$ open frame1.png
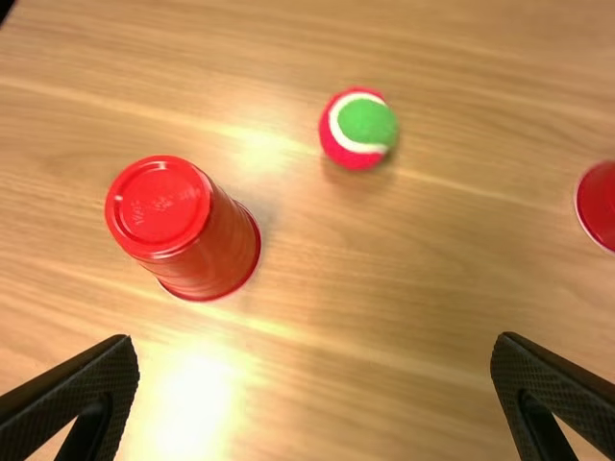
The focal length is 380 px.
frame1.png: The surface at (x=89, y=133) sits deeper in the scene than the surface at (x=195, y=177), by 0.131 m.
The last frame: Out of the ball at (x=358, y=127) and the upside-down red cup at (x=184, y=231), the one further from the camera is the ball.
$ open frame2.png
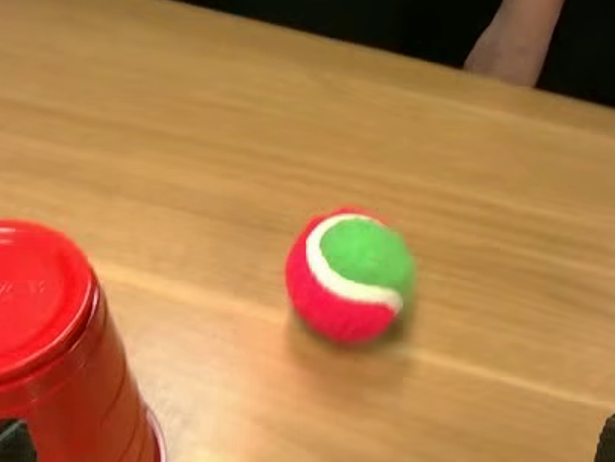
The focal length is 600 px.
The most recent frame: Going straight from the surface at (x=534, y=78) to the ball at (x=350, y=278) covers 0.472 m.
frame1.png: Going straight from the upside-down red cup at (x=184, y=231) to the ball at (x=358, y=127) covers 0.158 m.
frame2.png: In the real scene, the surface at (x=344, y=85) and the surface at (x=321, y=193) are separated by 0.153 m, point to point.
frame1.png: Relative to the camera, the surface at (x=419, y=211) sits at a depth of 0.337 m.
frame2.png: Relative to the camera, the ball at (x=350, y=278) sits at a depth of 0.273 m.
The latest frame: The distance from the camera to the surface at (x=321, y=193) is 0.401 m.
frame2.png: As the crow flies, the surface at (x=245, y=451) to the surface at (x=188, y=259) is 0.121 m.
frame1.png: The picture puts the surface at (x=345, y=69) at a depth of 0.375 m.
